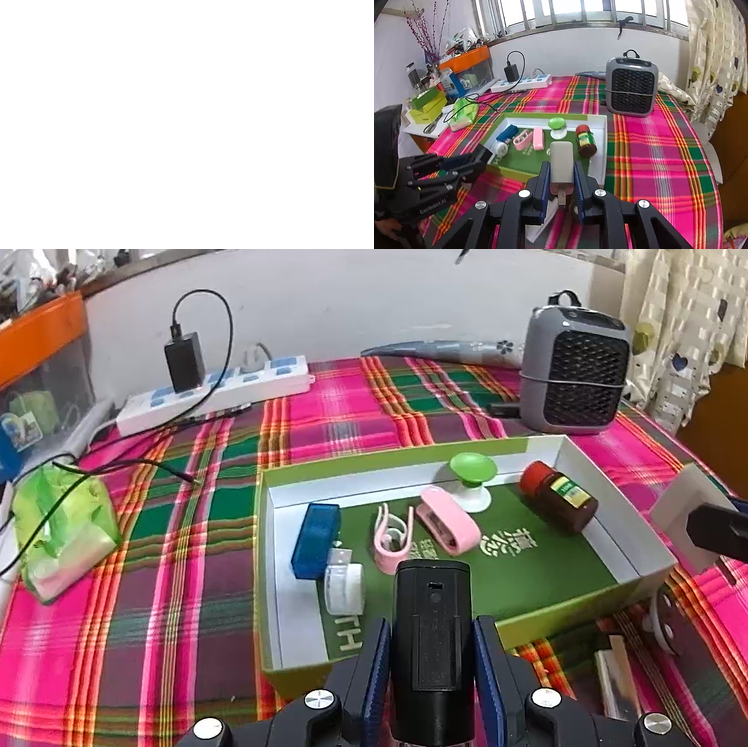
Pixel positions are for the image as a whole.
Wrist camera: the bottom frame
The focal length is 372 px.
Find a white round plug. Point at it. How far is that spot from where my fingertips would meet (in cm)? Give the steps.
Where the fingertips would meet: at (425, 628), depth ~ 13.1 cm
White round plug: at (344, 586), depth ~ 18.2 cm
Forward = object depth - fingertip depth = 18.2 - 13.1 = 5.1 cm
Right of the fingertips ~ -4.1 cm
Down from the fingertips ~ -0.7 cm
Straight-line distance = sqrt(forward**2 + right**2 + down**2) = sqrt(5.1**2 + (-4.1)**2 + (-0.7)**2) = 6.6 cm
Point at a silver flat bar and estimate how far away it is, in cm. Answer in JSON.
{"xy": [616, 677], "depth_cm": 17.0}
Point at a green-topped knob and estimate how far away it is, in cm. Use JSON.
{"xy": [472, 479], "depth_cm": 24.4}
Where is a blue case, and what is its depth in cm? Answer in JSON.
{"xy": [315, 539], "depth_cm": 21.4}
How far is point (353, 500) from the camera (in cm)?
26.2
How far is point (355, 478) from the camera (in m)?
0.257
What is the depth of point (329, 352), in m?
0.586
